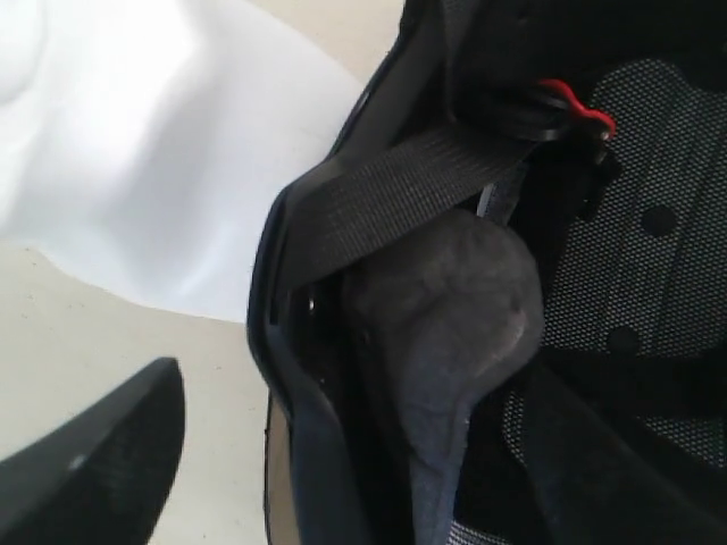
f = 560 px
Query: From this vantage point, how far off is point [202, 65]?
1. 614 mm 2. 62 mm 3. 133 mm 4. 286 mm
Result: 4
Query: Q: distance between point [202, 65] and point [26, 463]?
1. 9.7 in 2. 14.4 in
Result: 1
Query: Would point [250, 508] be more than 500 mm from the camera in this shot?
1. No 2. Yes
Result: 1
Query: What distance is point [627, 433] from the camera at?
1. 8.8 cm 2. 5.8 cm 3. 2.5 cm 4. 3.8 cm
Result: 1
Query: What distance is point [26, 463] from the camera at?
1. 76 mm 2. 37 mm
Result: 1
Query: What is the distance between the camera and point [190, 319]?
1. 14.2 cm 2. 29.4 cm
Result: 2
